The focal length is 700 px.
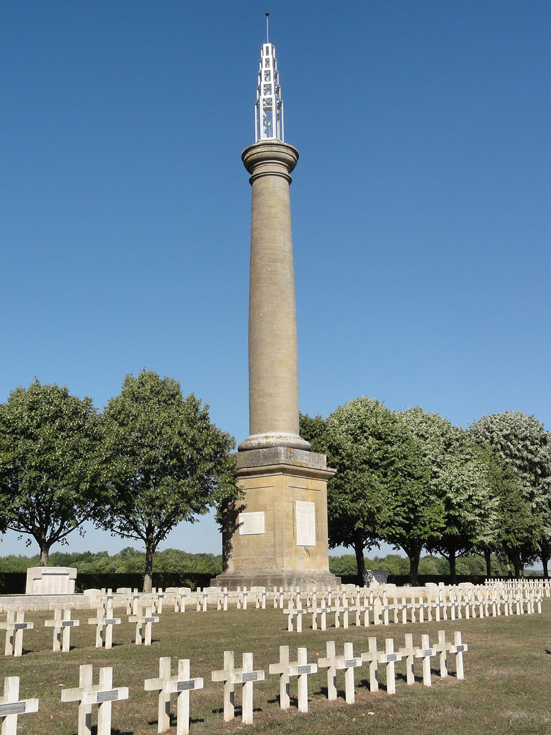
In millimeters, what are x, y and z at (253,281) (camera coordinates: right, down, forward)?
(-1083, -4171, 34062)

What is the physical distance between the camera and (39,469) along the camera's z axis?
34.2 meters

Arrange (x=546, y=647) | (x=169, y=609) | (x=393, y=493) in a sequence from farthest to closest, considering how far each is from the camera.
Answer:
(x=393, y=493)
(x=169, y=609)
(x=546, y=647)

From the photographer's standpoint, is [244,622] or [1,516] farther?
[1,516]

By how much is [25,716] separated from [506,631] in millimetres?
13511

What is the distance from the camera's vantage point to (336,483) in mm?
42469

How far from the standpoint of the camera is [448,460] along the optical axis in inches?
1913

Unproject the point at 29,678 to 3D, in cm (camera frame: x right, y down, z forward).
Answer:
(-360, 454, 1027)

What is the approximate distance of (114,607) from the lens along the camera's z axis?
22938mm

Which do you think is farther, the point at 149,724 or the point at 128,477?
the point at 128,477

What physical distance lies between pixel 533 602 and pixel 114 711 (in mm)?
20679

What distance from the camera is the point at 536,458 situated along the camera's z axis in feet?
198

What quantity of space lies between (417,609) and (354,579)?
2374 centimetres

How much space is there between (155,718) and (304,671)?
1.81 m

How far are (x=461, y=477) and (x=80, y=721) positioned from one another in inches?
1708

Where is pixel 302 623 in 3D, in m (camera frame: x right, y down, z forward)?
(0.68, 6.50, 17.84)

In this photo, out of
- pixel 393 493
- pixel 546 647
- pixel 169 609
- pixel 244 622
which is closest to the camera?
pixel 546 647

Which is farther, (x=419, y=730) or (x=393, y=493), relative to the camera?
(x=393, y=493)

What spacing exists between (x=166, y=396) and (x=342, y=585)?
1604 centimetres

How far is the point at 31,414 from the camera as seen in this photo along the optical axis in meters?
35.2

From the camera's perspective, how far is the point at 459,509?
4719 cm

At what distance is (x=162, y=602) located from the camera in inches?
933

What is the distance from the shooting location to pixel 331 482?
42.4m
